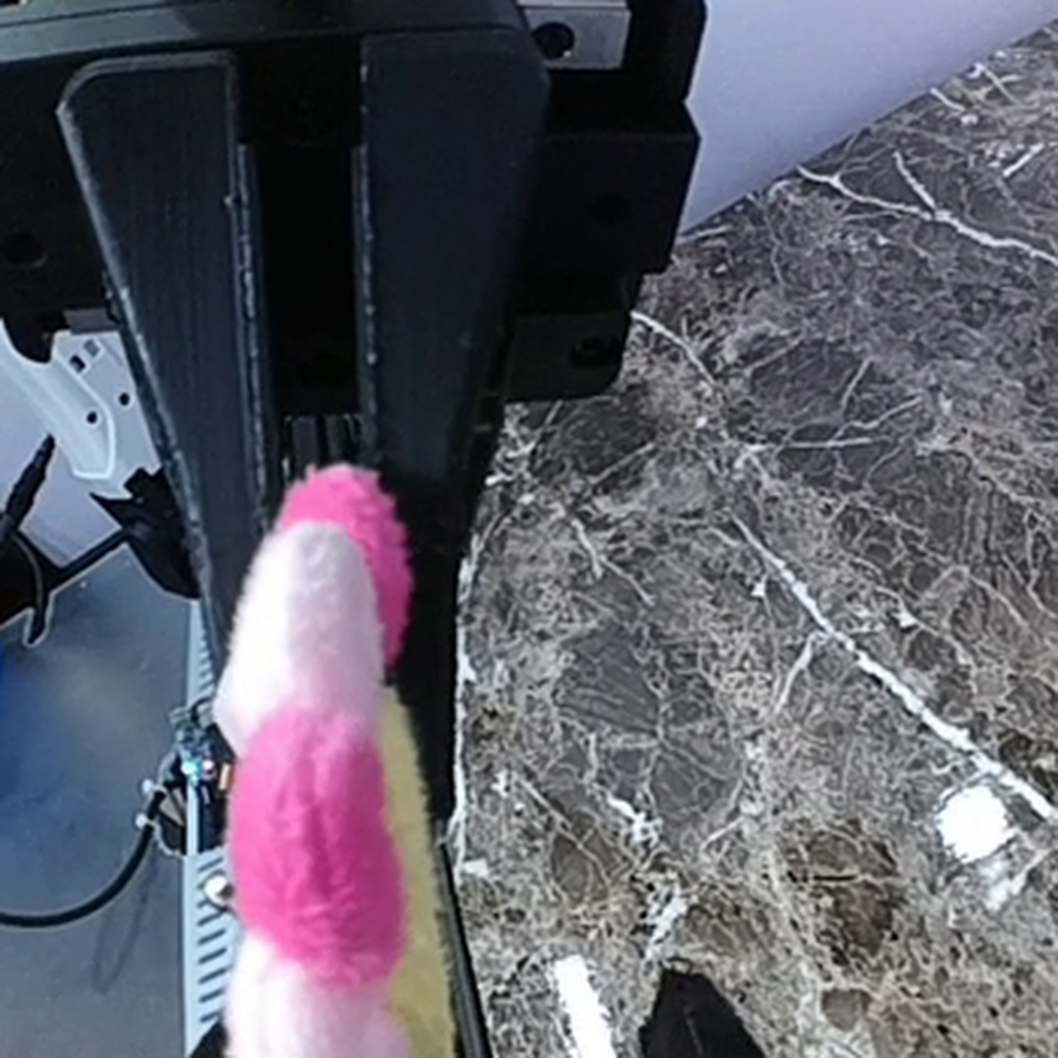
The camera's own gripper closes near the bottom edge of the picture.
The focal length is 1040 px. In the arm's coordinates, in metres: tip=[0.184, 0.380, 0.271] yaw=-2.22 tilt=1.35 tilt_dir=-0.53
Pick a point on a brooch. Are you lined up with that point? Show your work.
Brooch: pixel (318, 856)
Going straight down, the gripper lands: below the image
Gap right in the image: about 0.014 m
Gap up in the image: about -0.009 m (measured parallel to the ground, though from here the point appears above the landing spot)
Image right, in the arm's axes = (cos(yaw), sin(yaw)) = (cos(-2.22), sin(-2.22)) = (-0.605, -0.797)
Image up, in the arm's axes = (-sin(yaw), cos(yaw)) = (0.797, -0.605)
Move = gap right * image right + gap up * image up = 0.014 * (-0.605, -0.797) + (-0.009) * (0.797, -0.605) = (-0.016, -0.006) m
Goal = tip + move = (0.184, 0.380) + (-0.016, -0.006) = (0.168, 0.374) m
Length of the move = sqrt((-0.016)^2 + (-0.006)^2) = 0.017 m
Lined up (within 0.02 m)? 0.017 < 0.02, so yes
